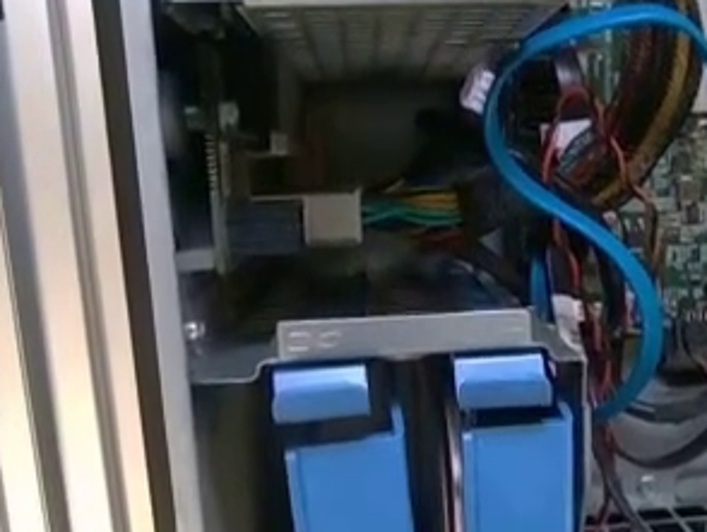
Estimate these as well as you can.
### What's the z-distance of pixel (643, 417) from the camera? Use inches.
Approximately 12.0 inches.

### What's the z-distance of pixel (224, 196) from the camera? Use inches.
Approximately 7.1 inches.

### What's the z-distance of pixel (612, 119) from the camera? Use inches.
Approximately 9.6 inches.

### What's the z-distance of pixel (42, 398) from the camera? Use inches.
Approximately 12.3 inches.

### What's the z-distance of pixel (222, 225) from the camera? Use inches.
Approximately 7.0 inches.

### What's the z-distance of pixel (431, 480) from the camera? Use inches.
Approximately 7.0 inches.

